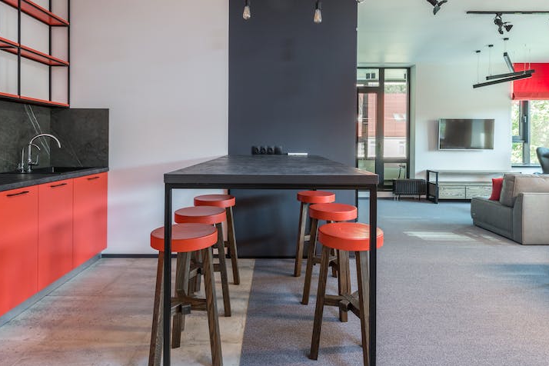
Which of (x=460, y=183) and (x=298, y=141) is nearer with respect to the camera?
(x=298, y=141)

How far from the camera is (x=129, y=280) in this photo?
3.09 meters

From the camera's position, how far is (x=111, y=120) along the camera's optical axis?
349 cm

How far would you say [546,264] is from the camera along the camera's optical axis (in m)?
3.48

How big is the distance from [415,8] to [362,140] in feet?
12.2

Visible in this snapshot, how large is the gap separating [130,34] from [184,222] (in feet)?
7.48

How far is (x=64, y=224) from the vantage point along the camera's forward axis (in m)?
2.86

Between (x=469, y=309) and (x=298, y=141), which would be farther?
(x=298, y=141)

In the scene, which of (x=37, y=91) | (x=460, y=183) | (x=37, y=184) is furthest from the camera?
(x=460, y=183)

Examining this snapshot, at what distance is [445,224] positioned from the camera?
206 inches

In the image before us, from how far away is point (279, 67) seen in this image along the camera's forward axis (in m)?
3.47

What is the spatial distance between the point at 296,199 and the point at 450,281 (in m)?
1.53

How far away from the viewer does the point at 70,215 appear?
9.65 feet

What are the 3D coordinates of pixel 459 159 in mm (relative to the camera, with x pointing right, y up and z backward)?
(3964, 545, -7387)

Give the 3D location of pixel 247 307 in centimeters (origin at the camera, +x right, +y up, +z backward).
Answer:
(-19, -86, -257)

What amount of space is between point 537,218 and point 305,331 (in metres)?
3.40

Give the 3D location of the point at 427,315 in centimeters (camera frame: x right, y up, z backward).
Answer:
(105, -88, -249)

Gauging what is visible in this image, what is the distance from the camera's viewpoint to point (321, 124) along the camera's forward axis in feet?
11.6

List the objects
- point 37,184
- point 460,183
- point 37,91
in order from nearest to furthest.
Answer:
point 37,184 < point 37,91 < point 460,183

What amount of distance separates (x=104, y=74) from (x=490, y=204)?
5033 mm

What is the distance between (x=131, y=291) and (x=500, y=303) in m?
2.81

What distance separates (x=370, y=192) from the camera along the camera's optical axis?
4.82 ft

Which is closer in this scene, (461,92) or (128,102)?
(128,102)
